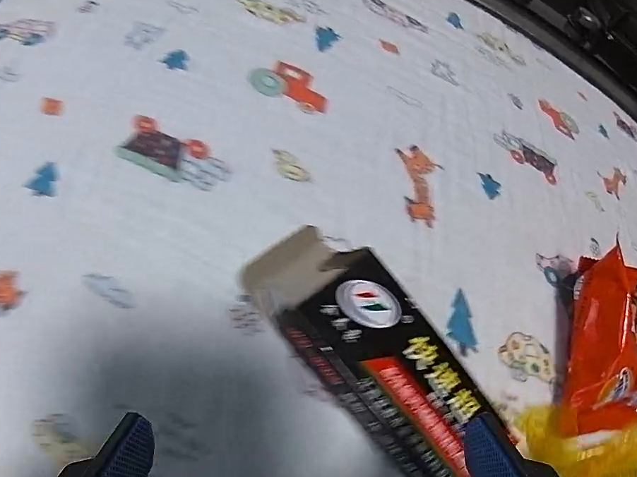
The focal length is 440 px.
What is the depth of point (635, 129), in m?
0.355
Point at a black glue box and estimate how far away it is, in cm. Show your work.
Pixel: (347, 317)
Endpoints: (340, 402), (429, 324)
Apparent size = sqrt((429 - 340)^2 + (402 - 324)^2) = 118 px
True size ≈ 4.7 cm
Distance from the camera = focal length * true size / apparent size = 440 * 4.7 / 118 = 17.5 cm
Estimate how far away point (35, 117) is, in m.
0.177
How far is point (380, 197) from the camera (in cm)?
21.1
